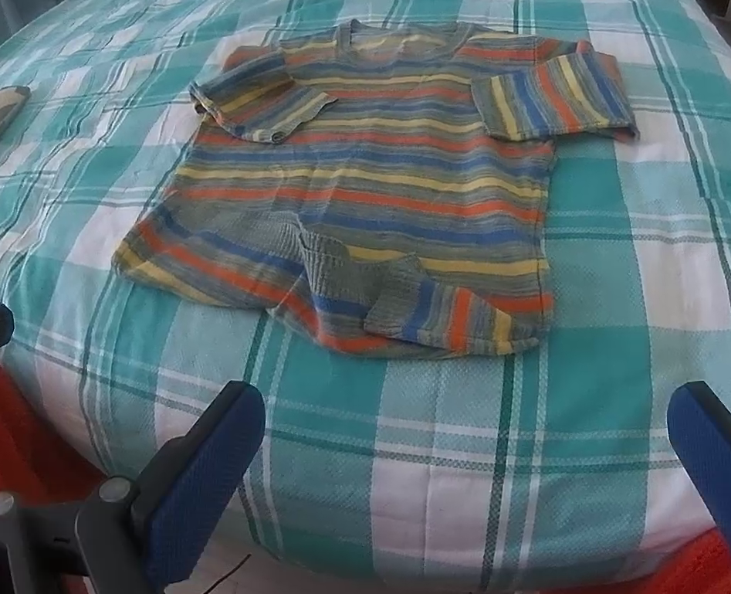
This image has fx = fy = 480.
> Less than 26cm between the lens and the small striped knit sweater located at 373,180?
No.
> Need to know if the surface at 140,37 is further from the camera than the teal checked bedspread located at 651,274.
Yes.
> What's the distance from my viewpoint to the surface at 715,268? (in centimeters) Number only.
29.9
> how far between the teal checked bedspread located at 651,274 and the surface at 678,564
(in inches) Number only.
8.6
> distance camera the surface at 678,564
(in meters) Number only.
0.229
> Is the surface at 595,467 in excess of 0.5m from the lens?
No.
